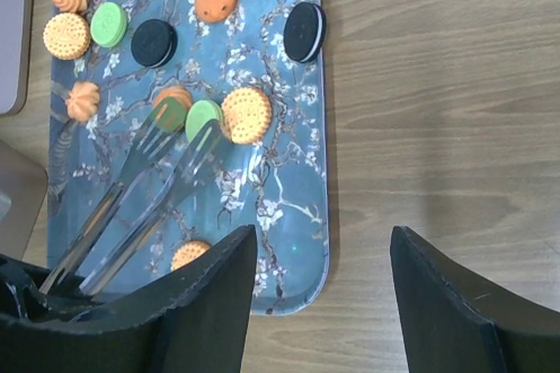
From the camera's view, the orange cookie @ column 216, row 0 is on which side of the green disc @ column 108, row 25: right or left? Right
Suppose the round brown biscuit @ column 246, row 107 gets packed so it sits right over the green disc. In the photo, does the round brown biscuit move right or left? Left
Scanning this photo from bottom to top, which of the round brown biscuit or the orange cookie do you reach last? The orange cookie
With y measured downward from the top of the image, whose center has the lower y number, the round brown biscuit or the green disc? The green disc
